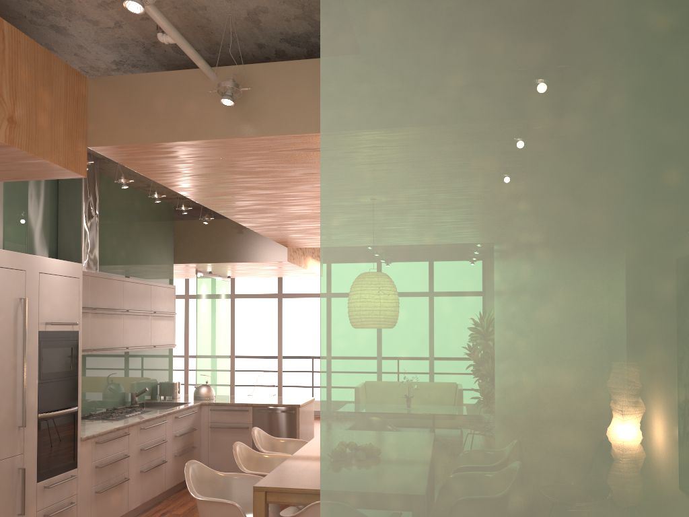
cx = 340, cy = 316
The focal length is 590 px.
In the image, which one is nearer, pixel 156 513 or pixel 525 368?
pixel 525 368

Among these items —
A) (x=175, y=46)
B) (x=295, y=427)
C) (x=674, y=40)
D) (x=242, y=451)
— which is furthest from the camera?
(x=295, y=427)

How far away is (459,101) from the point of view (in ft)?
6.47

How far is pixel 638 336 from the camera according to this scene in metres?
1.86

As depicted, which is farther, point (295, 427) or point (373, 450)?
point (295, 427)

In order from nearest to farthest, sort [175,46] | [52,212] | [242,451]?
[175,46] < [242,451] < [52,212]

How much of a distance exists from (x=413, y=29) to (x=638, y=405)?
143 centimetres

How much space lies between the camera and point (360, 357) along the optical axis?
2.02 metres

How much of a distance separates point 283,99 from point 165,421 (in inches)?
153

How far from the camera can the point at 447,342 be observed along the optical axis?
1.96 m

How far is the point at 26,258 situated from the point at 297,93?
7.56 ft

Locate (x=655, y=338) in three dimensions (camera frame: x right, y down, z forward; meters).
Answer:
(0.98, 0.07, 1.85)

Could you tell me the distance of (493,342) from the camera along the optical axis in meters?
1.94

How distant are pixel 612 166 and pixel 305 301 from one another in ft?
33.8

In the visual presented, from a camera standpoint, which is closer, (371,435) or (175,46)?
(371,435)

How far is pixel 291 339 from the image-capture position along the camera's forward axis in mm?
12097

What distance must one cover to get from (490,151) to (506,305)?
1.68 ft

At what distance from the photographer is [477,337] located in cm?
195

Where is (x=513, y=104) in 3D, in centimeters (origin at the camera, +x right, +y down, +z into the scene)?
(57, -69, 194)

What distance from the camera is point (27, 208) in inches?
203

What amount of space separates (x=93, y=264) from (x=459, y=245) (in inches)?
179

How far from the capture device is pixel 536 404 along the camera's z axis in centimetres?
191

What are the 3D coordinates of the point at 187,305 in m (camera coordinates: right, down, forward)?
(-3.22, -0.22, 12.51)
